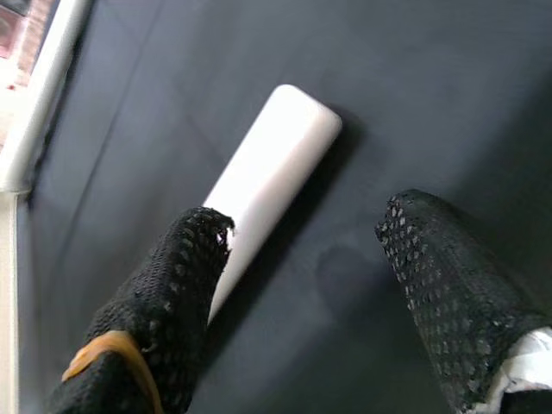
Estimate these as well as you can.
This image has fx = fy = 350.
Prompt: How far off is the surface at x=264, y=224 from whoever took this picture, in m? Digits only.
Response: 0.141

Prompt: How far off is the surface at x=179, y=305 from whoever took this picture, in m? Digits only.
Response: 0.063

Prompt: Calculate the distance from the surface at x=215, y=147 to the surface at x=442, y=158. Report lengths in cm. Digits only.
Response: 13.3

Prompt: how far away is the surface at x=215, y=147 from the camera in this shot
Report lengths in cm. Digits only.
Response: 20.7

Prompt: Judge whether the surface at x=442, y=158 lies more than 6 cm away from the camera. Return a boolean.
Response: true

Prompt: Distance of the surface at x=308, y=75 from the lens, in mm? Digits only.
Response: 156

